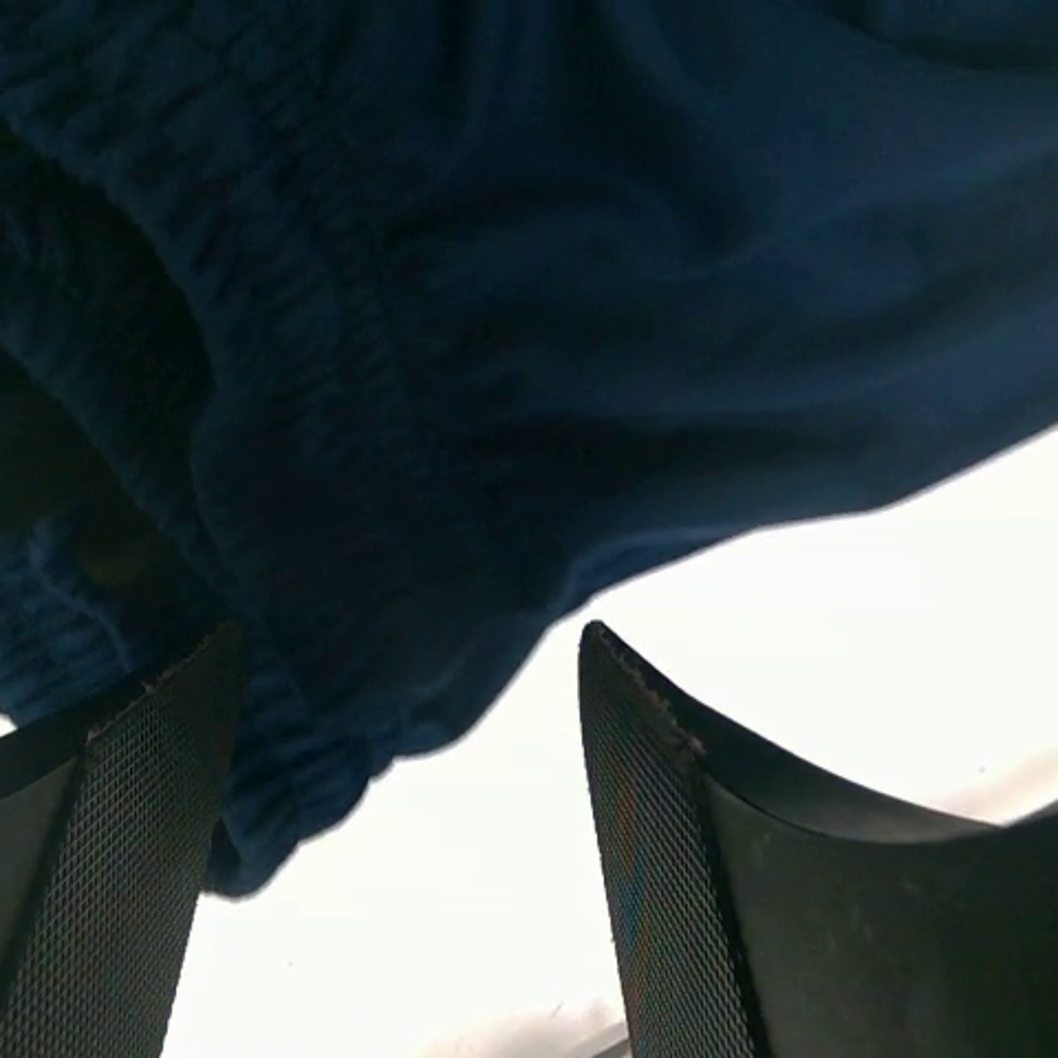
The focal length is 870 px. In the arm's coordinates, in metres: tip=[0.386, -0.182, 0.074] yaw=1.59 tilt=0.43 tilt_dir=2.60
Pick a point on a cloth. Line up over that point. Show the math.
Cloth: pixel (452, 314)
Spot straight below the gripper: (396, 607)
Error right in the image ~ 0.013 m
Error up in the image ~ 0.049 m
Image right, in the arm's axes = (cos(yaw), sin(yaw)) = (cos(1.59), sin(1.59)) = (-0.019, 1.000)
Image up, in the arm's axes = (-sin(yaw), cos(yaw)) = (-1.000, -0.019)
Move = error right * image right + error up * image up = 0.013 * (-0.019, 1.000) + 0.049 * (-1.000, -0.019) = (-0.049, 0.012) m
Target = tip + move = (0.386, -0.182) + (-0.049, 0.012) = (0.337, -0.170) m
Length of the move = sqrt((-0.049)**2 + 0.012**2) = 0.050 m
Lined up before moving (within 0.02 m)? 0.050 >= 0.02, so no
